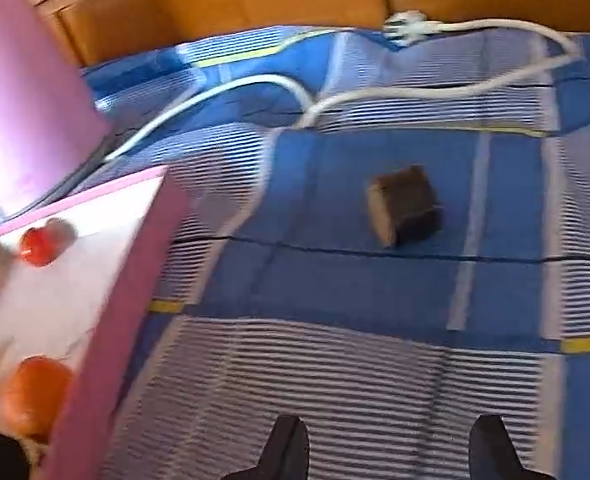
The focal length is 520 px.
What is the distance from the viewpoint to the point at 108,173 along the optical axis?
0.402 meters

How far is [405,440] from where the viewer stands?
16.7 cm

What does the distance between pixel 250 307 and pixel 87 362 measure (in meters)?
0.081

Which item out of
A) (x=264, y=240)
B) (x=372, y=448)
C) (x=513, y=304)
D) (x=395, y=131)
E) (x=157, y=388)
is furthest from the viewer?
(x=395, y=131)

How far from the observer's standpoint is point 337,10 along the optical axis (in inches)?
17.75

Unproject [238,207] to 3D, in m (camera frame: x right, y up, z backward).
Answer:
(-0.034, 0.019, -0.313)

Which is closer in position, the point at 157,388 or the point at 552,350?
the point at 552,350

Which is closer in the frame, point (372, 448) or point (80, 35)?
point (372, 448)

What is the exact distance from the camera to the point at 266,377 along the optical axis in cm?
21.0

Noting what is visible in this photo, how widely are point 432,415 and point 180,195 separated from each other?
0.696ft

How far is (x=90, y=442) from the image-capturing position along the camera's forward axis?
0.630 ft

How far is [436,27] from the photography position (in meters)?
0.405

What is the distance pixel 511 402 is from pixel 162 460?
0.137 meters

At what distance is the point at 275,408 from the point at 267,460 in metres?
0.101

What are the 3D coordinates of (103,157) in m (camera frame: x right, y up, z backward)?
(-0.174, 0.075, -0.444)

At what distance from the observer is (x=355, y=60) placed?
409mm

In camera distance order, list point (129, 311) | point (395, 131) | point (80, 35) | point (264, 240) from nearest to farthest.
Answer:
point (129, 311) < point (264, 240) < point (395, 131) < point (80, 35)

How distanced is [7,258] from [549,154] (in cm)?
39.1

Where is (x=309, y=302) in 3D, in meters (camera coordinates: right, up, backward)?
(0.006, -0.028, -0.236)

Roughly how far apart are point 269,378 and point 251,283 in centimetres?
6.2

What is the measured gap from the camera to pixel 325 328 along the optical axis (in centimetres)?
22.0

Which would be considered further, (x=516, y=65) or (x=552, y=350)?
(x=516, y=65)

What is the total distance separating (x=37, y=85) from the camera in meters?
0.384
